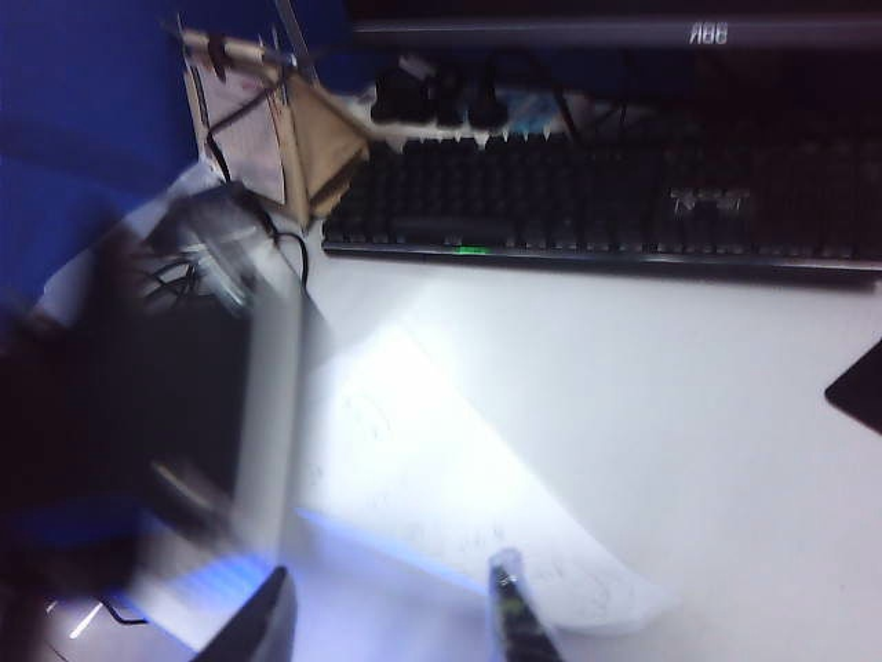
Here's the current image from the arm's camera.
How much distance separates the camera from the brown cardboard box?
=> The brown cardboard box sits about 23.2 inches away.
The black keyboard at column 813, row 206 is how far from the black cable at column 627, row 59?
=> I'd say 9.7 inches.
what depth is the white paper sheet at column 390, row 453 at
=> Its depth is about 16.1 inches.
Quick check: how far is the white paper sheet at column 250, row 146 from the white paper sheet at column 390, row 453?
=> Roughly 14.1 inches in a straight line.
